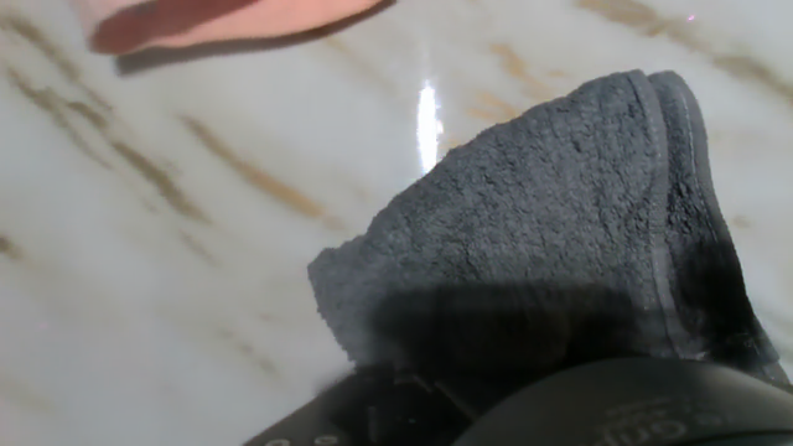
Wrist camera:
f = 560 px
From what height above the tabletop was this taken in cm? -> The camera is at 22.1 cm.
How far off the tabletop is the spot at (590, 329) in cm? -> Its height is 3.8 cm.
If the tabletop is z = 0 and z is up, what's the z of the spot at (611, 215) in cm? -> It's 4.1 cm up.
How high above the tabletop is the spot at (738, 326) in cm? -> Its height is 2.7 cm.
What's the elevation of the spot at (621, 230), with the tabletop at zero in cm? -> It's 4.0 cm up.
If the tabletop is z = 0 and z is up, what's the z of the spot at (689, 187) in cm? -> It's 3.3 cm up.
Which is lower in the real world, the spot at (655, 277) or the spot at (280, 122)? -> It's the spot at (280, 122).
